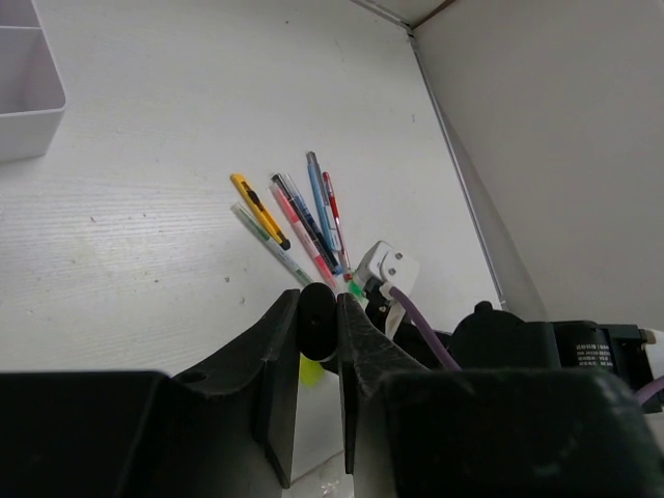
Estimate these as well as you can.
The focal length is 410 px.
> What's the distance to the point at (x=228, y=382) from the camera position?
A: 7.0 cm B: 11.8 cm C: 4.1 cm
A
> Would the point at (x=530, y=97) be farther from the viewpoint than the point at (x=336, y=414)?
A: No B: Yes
B
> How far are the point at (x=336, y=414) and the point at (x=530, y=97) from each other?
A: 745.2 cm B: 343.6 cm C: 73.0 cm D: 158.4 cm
C
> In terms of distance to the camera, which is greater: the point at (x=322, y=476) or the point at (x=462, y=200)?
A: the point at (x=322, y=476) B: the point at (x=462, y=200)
B
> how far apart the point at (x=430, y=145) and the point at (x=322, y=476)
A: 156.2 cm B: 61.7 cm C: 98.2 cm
B
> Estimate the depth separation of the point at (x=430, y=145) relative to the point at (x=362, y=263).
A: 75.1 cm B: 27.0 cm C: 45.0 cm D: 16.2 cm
C
